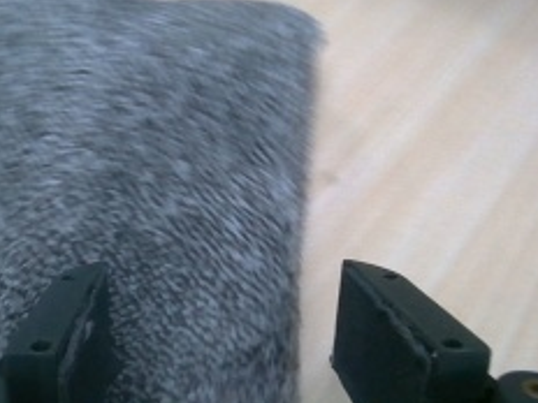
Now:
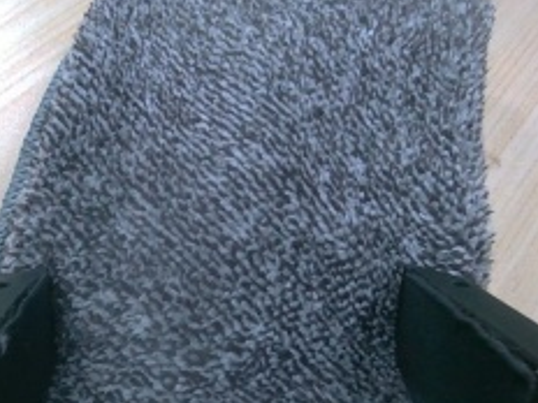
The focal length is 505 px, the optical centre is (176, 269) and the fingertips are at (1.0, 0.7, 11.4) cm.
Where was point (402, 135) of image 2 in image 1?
[221, 144]
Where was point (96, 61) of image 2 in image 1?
out of view
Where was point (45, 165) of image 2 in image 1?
out of view
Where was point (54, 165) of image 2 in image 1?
out of view
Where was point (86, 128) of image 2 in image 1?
out of view
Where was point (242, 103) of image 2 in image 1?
[85, 116]
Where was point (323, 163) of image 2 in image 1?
[148, 166]
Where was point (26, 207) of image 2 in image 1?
out of view
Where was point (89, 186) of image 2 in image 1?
out of view
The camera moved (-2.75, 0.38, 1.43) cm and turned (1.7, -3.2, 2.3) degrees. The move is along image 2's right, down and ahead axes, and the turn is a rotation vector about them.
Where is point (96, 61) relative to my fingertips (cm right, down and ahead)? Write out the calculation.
Same point in image 1: out of view, so can't triangulate
Depth: about 12.6 cm
Right of the camera = (x - centre x) * depth / focal length = (96 - 176) * 12.6 / 505 = -2.0 cm
Down from the camera = (y - centre y) * depth / focal length = (61 - 269) * 12.6 / 505 = -5.2 cm
Offset = (right, down, depth) - fingertips = (-2.0, -5.2, 12.6) - (1.0, 0.7, 11.4) = (-3.0, -5.9, 1.2) cm
Would closing now pinch that exact spot? no
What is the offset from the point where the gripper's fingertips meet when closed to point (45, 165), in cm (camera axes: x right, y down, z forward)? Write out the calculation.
Same point in image 1: out of view, so can't triangulate
Depth: about 10.7 cm
Right of the camera = (x - centre x) * depth / focal length = (45 - 176) * 10.7 / 505 = -2.8 cm
Down from the camera = (y - centre y) * depth / focal length = (165 - 269) * 10.7 / 505 = -2.2 cm
Offset = (right, down, depth) - fingertips = (-2.8, -2.2, 10.7) - (1.0, 0.7, 11.4) = (-3.8, -2.9, -0.7) cm
Would closing now pinch that exact spot? no
